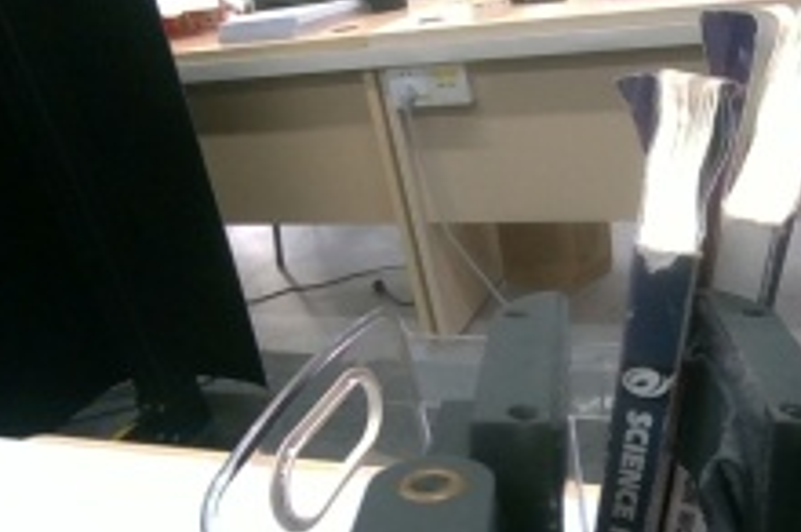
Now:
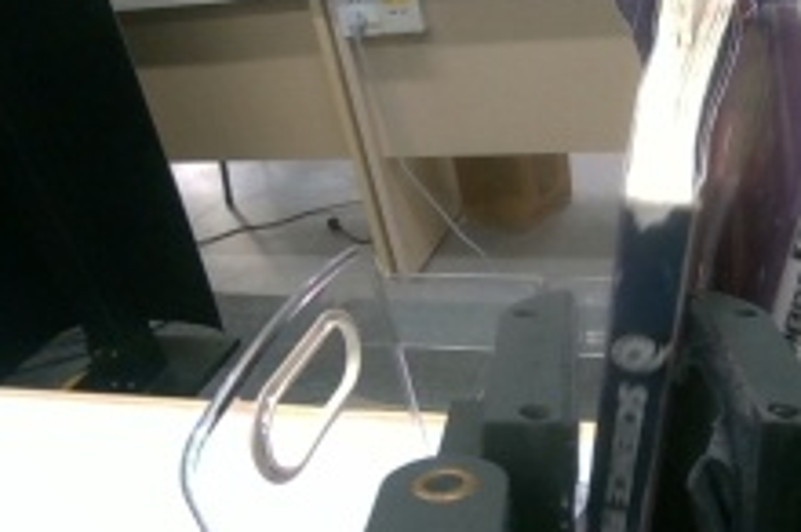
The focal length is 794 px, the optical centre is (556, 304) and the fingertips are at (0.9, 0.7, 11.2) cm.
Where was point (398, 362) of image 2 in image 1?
[420, 421]
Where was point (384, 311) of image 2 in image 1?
[408, 371]
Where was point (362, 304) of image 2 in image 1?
[387, 363]
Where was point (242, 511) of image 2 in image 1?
out of view
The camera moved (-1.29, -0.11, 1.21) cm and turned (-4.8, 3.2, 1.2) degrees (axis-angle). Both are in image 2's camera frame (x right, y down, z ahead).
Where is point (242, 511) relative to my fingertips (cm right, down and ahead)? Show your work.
In image 1: out of view, so can't triangulate
Depth by eye ~ 29.1 cm
Right of the camera = (x - centre x) * depth / focal length = (242 - 556) * 29.1 / 794 = -11.5 cm
Down from the camera = (y - centre y) * depth / focal length = (511 - 304) * 29.1 / 794 = 7.6 cm
Offset = (right, down, depth) - fingertips = (-11.5, 7.6, 29.1) - (0.9, 0.7, 11.2) = (-12.4, 6.9, 17.9) cm
Between the fingers? no
